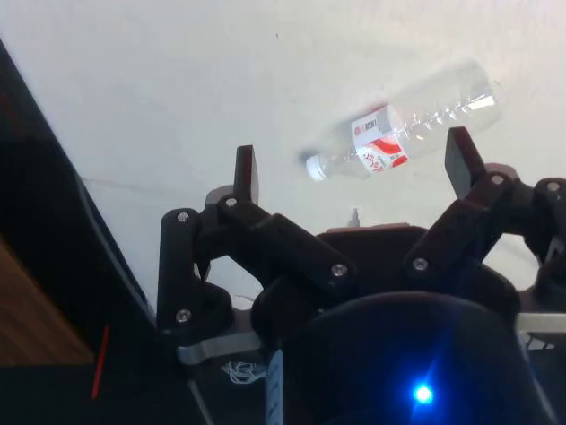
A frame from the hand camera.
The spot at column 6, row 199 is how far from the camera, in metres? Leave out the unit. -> 1.423
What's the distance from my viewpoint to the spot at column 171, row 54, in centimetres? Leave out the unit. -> 58.8
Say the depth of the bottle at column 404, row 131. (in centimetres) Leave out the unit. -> 60.1
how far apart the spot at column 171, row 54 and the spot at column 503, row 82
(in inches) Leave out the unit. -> 14.6
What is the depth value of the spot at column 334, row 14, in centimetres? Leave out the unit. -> 55.6
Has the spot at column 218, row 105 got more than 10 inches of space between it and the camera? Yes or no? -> Yes.
